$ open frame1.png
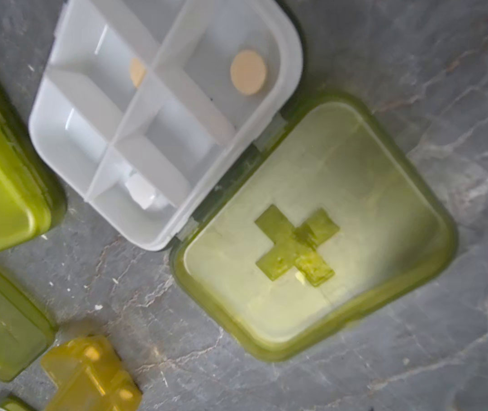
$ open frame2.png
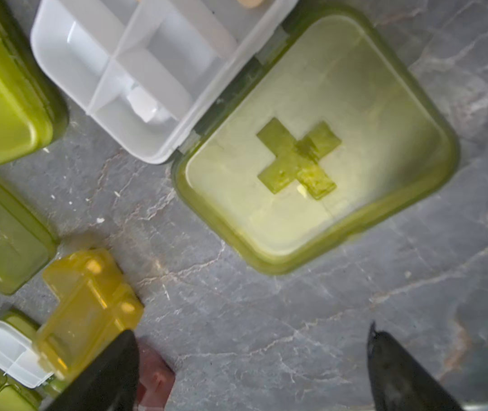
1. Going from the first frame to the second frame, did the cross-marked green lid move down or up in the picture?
up
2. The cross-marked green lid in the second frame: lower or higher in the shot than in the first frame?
higher
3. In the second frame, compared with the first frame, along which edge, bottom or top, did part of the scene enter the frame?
bottom
